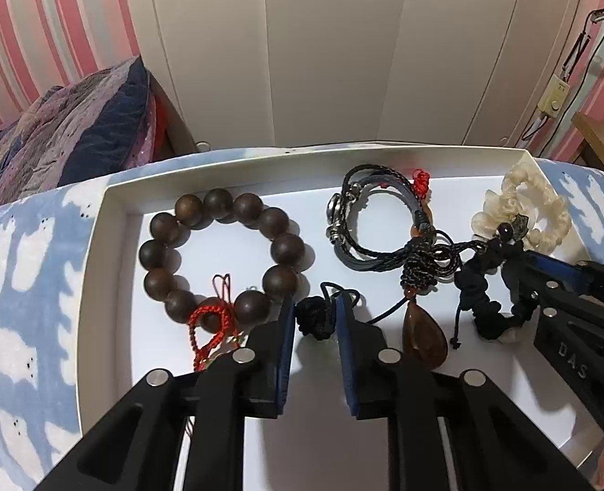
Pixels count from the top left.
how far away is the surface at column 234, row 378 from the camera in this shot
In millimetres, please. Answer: Around 68 mm.
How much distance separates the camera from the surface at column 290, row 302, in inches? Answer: 4.4 in, roughly.
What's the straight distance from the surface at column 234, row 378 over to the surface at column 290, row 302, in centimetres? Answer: Roughly 4.8 cm.
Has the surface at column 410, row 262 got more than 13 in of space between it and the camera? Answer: No
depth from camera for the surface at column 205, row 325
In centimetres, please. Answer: Maybe 12.8 cm.
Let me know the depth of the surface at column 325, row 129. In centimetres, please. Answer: That's 97.0 cm.
